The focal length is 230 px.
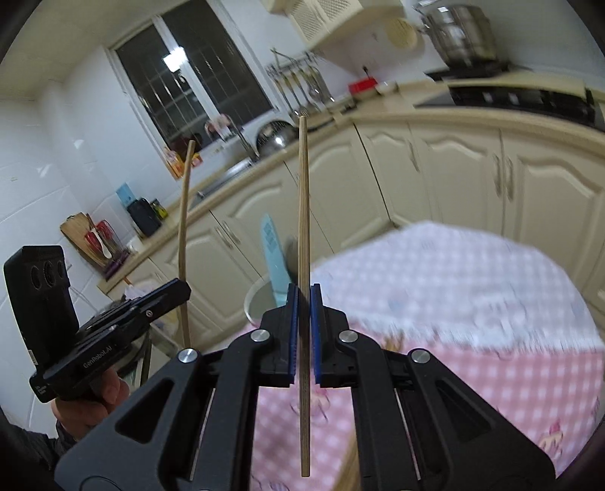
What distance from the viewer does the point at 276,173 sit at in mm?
1097

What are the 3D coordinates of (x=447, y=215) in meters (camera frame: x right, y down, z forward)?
(0.625, -0.073, 0.883)

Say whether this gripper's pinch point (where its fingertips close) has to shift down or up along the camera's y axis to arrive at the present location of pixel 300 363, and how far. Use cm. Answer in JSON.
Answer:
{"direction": "down", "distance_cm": 3.5}

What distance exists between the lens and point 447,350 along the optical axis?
206 millimetres

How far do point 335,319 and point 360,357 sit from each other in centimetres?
2.5

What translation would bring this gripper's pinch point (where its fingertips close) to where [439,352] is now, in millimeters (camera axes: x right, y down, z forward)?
(154, 102, 80)

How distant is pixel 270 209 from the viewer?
115.2 cm

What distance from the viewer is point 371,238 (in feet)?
4.811

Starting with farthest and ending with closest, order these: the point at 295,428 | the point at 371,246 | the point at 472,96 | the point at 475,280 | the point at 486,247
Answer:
the point at 472,96, the point at 371,246, the point at 486,247, the point at 475,280, the point at 295,428

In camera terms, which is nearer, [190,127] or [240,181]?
[240,181]

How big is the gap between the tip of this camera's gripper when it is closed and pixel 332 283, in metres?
0.266

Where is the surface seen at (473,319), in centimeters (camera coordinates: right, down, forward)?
(20.2, 10.5, 21.2)

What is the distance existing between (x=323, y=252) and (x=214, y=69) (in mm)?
1506

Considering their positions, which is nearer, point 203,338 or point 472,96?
point 472,96

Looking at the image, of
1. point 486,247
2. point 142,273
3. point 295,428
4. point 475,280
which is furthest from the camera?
point 142,273

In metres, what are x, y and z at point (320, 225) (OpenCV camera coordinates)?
(0.086, -0.038, 1.288)

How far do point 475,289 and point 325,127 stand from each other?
3.483 feet

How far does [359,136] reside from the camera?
1160 mm

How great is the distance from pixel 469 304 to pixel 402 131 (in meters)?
0.816

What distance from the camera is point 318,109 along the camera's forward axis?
61.53 inches

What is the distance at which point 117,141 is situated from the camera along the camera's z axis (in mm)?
1136

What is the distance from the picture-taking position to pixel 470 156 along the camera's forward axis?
59.5 cm

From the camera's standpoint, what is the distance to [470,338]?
0.640ft

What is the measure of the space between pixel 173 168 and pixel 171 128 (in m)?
0.305

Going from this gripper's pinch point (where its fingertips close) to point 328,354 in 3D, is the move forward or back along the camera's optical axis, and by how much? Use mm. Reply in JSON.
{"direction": "back", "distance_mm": 57}

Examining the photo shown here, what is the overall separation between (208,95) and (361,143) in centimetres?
113.4
